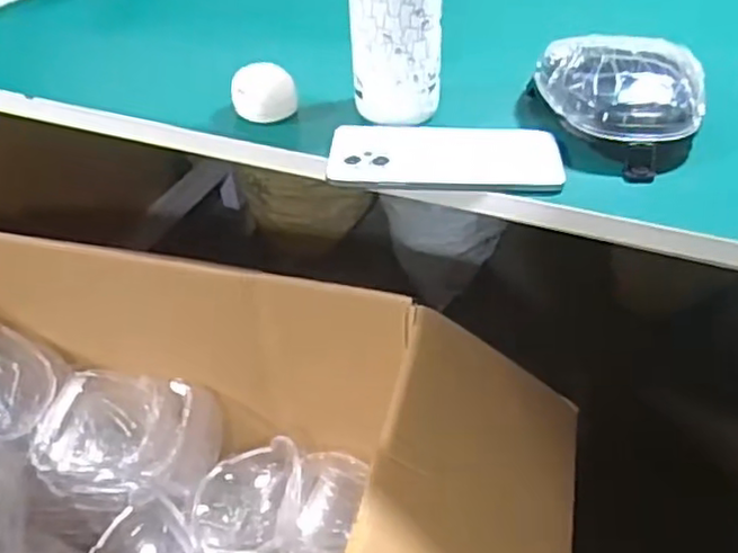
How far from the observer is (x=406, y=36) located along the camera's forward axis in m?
0.507

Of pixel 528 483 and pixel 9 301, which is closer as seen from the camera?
pixel 528 483

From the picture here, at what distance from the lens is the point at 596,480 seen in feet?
4.278

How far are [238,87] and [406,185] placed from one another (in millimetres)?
158

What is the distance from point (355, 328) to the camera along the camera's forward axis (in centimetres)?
79.4

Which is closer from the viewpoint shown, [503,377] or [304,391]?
[503,377]

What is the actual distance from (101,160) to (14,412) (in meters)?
0.569

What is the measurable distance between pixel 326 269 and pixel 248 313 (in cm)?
73.9

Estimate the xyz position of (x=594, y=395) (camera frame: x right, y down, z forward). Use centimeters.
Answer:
(45.1, 23.7, 135.8)

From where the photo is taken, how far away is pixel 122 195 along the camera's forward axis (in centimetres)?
137.2

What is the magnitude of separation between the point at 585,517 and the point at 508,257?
54.5 centimetres

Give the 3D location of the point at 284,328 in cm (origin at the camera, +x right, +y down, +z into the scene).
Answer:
(-9.2, 6.2, 85.5)

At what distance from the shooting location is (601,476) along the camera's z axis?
130.0 cm

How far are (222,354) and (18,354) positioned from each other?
22.7cm

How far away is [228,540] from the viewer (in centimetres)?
89.3

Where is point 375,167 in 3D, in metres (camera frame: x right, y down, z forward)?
(0.008, -0.074, 0.498)

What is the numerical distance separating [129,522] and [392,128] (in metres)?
0.643

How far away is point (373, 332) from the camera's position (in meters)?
0.783

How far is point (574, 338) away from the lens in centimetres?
139.8

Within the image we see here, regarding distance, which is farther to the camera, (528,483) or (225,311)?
(225,311)

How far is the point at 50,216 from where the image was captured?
126.8 centimetres
